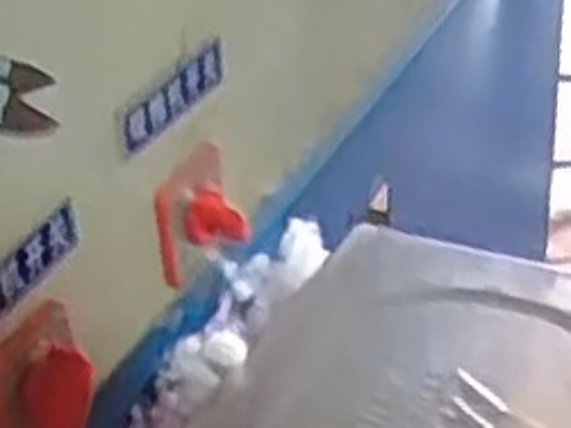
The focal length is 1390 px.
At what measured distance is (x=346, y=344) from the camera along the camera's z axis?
2.463 feet

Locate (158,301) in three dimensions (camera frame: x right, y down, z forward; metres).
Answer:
(-0.067, 0.046, 0.735)

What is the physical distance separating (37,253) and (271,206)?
0.231 metres

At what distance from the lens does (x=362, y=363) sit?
29.15 inches

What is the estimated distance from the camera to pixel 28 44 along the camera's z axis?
1.934 feet

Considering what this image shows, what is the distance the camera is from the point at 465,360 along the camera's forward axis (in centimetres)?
69.7

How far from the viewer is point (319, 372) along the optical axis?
2.439ft

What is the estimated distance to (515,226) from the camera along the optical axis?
60.79 inches

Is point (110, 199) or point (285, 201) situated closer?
point (110, 199)

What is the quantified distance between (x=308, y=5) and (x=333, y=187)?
484mm

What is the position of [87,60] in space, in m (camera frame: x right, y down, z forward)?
(-0.089, -0.070, 0.634)

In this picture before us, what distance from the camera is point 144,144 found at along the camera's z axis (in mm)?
687

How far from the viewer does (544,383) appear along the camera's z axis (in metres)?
0.692

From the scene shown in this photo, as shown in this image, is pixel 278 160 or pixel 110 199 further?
pixel 278 160

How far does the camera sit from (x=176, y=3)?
71.4cm

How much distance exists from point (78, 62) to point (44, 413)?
0.158 meters

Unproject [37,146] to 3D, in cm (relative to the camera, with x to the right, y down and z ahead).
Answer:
(-10.7, -2.9, 60.5)

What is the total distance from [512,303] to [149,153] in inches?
8.14

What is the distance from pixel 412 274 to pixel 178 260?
0.421 feet

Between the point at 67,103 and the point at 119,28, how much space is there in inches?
2.29
